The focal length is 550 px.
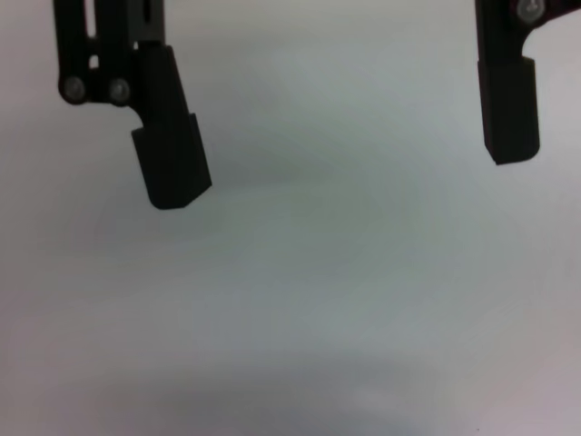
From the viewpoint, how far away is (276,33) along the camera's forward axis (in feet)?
0.852

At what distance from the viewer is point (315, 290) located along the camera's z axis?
215mm

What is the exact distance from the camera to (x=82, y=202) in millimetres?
234

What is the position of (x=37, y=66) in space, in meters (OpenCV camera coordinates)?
(-0.115, -0.072, 0.260)

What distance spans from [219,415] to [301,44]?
16.5 centimetres

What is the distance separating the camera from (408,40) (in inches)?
9.97

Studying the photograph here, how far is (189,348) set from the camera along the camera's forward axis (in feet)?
0.686

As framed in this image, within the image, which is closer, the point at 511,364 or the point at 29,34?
the point at 511,364

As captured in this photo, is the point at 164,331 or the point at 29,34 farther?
the point at 29,34

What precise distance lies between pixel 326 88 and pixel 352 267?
0.083 metres

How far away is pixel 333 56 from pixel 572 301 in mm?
142

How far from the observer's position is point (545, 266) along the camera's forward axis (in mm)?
213

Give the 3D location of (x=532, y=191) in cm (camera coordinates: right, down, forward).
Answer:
(10.0, -1.2, 22.4)

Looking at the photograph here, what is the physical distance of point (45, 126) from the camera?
0.248 meters

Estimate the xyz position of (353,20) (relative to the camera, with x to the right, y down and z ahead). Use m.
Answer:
(0.032, -0.094, 0.259)

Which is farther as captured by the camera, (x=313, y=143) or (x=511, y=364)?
(x=313, y=143)

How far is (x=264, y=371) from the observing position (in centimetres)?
20.5

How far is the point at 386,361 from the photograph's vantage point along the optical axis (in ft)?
0.669

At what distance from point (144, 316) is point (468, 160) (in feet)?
0.476

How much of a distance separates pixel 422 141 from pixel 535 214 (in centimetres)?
5.3

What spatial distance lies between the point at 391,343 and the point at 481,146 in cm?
9.1
